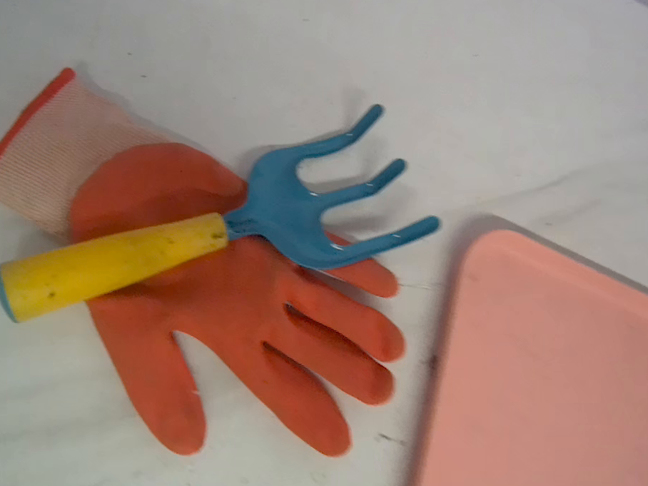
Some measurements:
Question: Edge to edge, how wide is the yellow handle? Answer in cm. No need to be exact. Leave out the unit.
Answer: 2

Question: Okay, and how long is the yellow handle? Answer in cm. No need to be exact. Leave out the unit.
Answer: 10

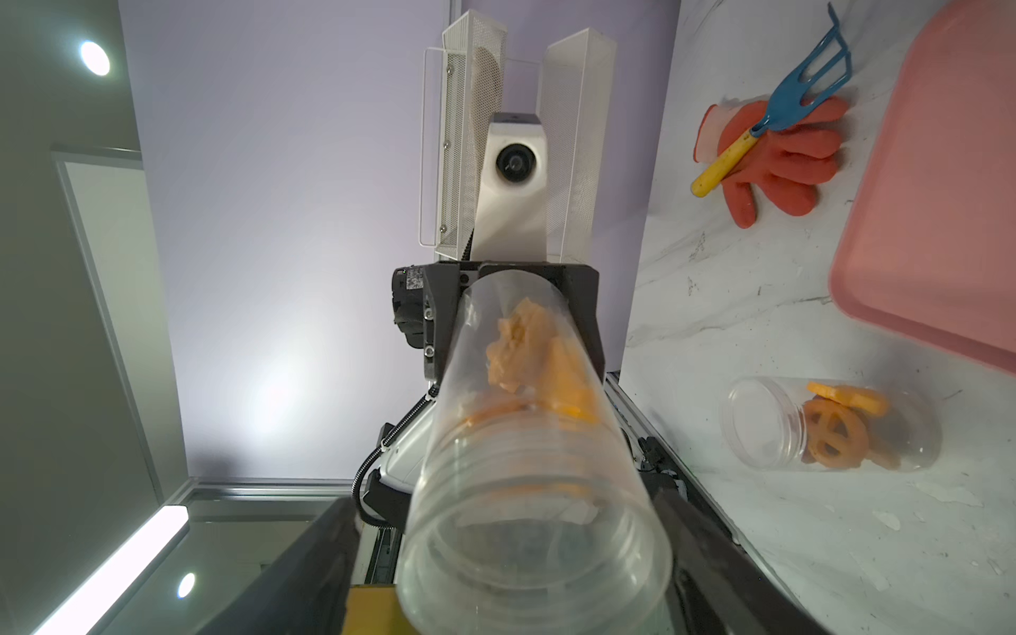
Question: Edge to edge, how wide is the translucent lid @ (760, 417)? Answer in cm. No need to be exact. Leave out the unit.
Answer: 6

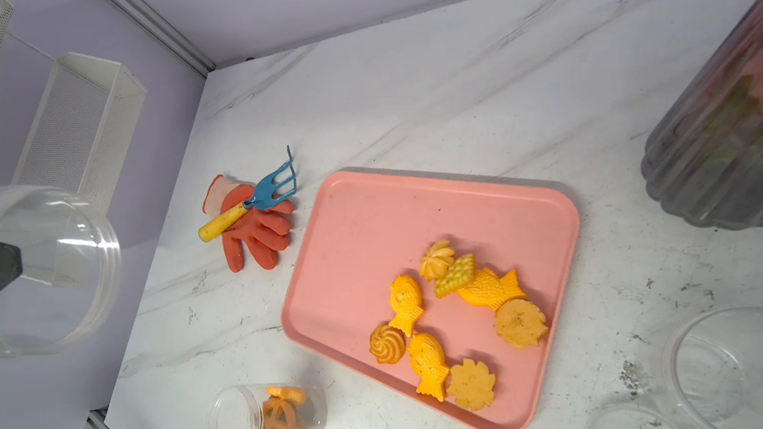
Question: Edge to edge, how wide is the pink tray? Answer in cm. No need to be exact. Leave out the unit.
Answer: 31

